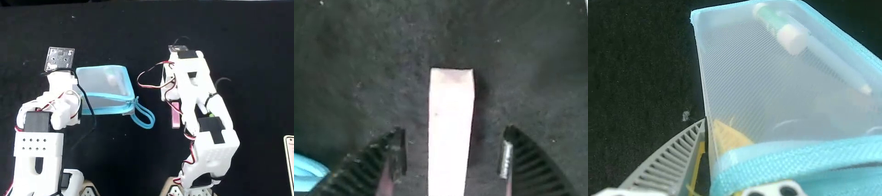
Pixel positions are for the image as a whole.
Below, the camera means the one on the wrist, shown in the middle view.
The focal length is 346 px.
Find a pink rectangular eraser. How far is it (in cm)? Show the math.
Location: (449, 132)
Edges: (428, 133), (470, 134)
Apparent size = √((470 − 428)² + (134 − 133)²) = 42 px
Actual size ≈ 1.6 cm
Distance = focal length × actual size ÷ apparent size = 346 × 1.6 ÷ 42 = 13.2 cm
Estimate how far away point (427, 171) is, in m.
0.167
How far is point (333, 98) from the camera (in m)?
0.142
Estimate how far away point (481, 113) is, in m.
0.144
